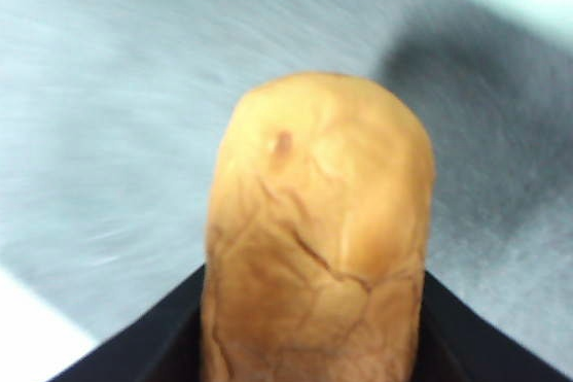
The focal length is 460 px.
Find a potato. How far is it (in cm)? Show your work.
Location: (319, 203)
Edges: (207, 233), (425, 251)
Apparent span = √((425 - 207)² + (251 - 233)²) = 219 px
Real span ≈ 4.2 cm
Depth = focal length × real span / apparent span = 460 × 4.2 / 219 = 8.8 cm
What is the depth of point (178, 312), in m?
0.090
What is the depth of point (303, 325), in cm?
7.7
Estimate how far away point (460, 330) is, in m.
0.082
